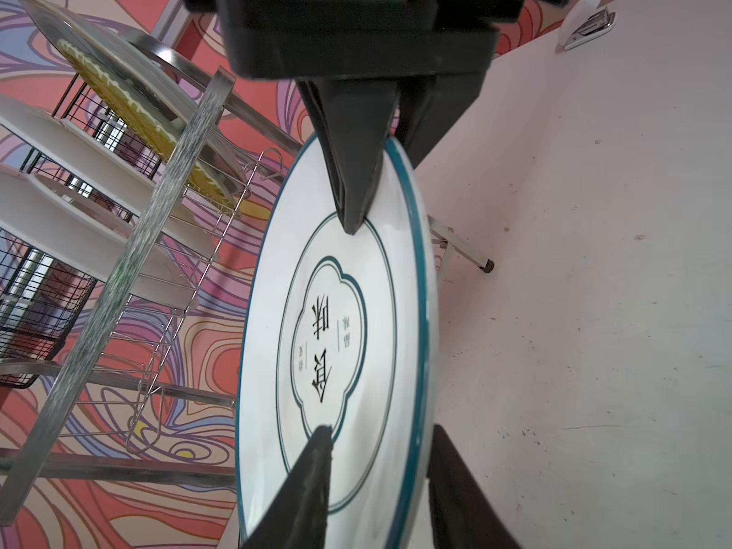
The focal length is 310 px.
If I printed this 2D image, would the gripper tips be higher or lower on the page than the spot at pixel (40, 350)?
Lower
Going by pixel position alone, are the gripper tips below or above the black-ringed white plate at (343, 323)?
Below
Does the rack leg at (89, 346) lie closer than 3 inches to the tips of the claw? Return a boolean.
False
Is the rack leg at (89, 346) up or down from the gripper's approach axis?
Down
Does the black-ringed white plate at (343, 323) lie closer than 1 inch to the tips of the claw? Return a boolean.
False
